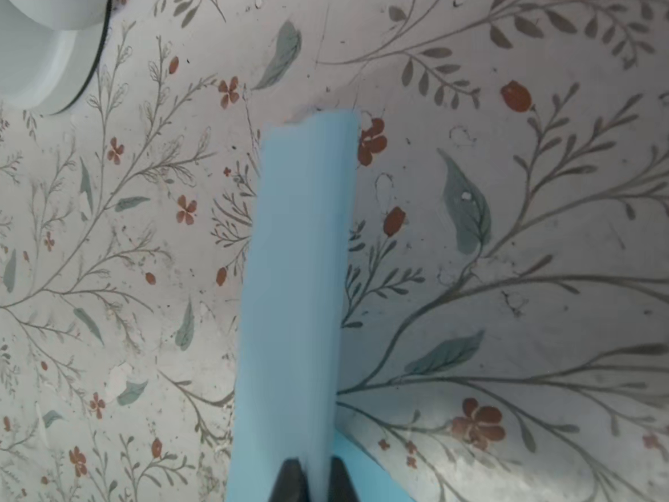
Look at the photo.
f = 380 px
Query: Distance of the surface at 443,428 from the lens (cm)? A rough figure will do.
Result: Estimated at 13 centimeters.
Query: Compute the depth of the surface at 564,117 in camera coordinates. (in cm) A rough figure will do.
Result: Estimated at 11 centimeters.
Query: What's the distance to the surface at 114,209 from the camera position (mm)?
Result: That's 205 millimeters.
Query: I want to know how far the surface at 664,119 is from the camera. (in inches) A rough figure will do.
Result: 4 inches, roughly.
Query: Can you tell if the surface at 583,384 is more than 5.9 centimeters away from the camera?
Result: Yes.
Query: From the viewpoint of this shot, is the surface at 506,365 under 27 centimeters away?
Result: Yes.
